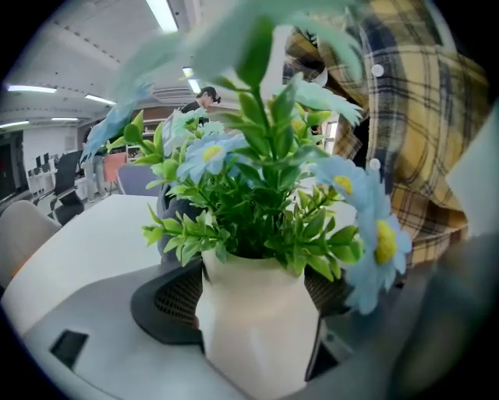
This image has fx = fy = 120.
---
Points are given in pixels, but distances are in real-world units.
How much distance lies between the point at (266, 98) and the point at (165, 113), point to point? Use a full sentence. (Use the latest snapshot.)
The point at (165, 113) lies at a distance from the point at (266, 98) of about 3.43 m.
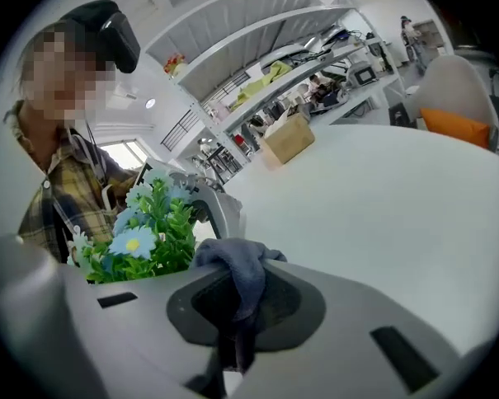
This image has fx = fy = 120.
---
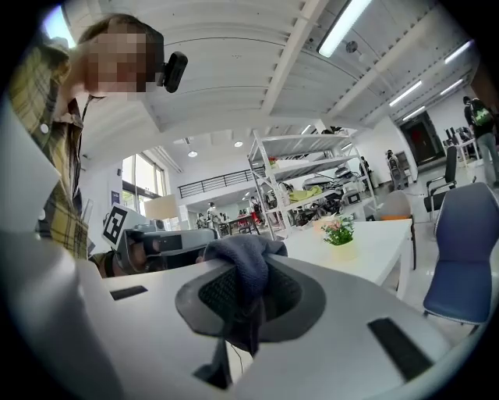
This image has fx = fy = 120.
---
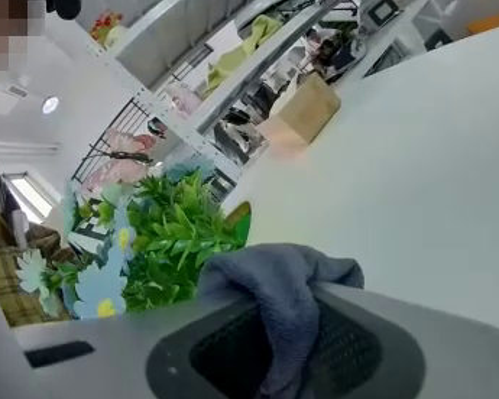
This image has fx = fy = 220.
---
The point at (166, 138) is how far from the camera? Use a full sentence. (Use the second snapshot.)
The point at (166, 138) sits 5.83 m from the camera.
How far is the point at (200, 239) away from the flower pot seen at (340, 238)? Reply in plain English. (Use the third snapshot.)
Straight-line distance, the point at (200, 239) to the flower pot seen at (340, 238): 0.54 m.
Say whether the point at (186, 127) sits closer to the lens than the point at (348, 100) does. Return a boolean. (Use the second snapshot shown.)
False
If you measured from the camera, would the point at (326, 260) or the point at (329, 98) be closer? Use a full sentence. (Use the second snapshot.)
Measured from the camera, the closer of the point at (326, 260) and the point at (329, 98) is the point at (326, 260).
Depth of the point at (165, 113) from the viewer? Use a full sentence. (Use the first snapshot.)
The point at (165, 113) sits 2.96 m from the camera.
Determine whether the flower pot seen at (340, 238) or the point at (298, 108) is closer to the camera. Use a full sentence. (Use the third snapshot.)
Between the point at (298, 108) and the flower pot seen at (340, 238), the nearer to the camera turns out to be the flower pot seen at (340, 238).
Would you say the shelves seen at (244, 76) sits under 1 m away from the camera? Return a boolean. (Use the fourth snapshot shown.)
True
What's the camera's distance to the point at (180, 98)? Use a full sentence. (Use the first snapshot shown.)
The z-distance from the camera to the point at (180, 98) is 2.78 m.
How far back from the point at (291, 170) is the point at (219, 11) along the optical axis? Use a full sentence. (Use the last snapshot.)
The point at (219, 11) is more remote from the camera than the point at (291, 170) by 0.67 m.
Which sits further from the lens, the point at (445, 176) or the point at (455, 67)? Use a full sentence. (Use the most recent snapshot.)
Comparing how far the point at (455, 67) and the point at (445, 176) are from the camera, the farther is the point at (455, 67).
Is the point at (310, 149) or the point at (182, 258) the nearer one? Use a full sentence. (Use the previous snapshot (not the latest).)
Comparing the point at (310, 149) and the point at (182, 258), the smaller distance from the camera belongs to the point at (182, 258).
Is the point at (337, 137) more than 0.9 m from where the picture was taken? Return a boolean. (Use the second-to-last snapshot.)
True
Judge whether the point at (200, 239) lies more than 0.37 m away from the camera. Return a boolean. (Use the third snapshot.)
False
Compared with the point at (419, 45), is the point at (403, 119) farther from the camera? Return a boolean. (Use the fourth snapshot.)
False
